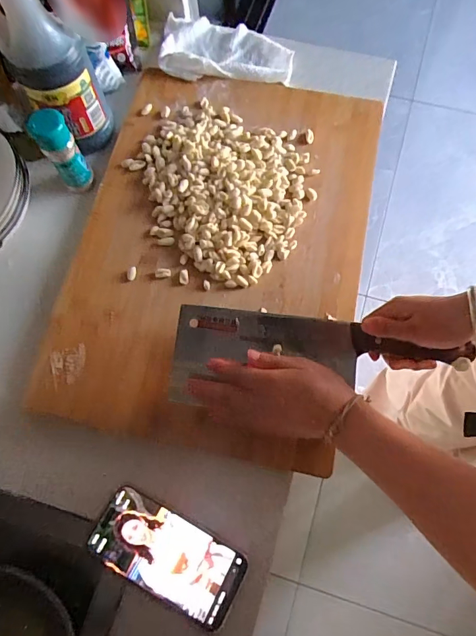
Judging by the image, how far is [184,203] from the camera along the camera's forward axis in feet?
1.692

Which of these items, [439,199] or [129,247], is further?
[439,199]

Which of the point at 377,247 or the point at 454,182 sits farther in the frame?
the point at 454,182

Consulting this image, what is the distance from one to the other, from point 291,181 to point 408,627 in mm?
1200

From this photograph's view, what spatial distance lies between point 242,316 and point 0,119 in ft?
1.285

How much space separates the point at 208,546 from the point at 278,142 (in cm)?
48.1

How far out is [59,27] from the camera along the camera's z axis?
45.3 centimetres

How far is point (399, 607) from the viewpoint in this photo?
1118 millimetres

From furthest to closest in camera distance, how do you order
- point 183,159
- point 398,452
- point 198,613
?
point 183,159 > point 198,613 > point 398,452

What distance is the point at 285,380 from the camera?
0.398m

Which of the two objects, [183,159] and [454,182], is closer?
[183,159]

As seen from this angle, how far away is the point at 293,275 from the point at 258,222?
77mm

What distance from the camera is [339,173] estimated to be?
1.777 feet

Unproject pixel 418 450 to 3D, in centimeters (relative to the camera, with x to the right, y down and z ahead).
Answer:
(14.9, 10.9, 34.7)

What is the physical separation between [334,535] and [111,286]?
976 mm

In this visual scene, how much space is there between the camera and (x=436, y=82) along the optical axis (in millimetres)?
1914

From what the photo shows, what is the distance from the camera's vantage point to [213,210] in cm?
51.2

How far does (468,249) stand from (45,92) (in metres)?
1.390

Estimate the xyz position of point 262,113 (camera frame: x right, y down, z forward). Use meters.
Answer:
(0.033, -0.280, 0.576)

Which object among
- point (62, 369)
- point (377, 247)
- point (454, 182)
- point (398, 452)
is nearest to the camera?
point (398, 452)

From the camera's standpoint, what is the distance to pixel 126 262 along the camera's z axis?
505 mm

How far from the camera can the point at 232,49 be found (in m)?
0.654

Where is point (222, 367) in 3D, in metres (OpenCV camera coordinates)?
(-0.016, 0.050, 0.427)
